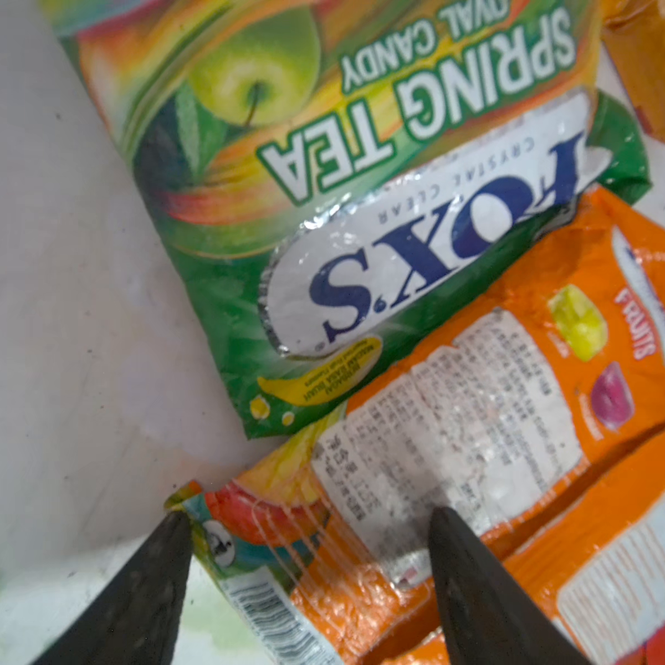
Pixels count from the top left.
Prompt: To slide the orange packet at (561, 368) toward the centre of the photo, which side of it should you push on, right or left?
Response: right

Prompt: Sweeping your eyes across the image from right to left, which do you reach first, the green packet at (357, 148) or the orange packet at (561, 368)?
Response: the orange packet

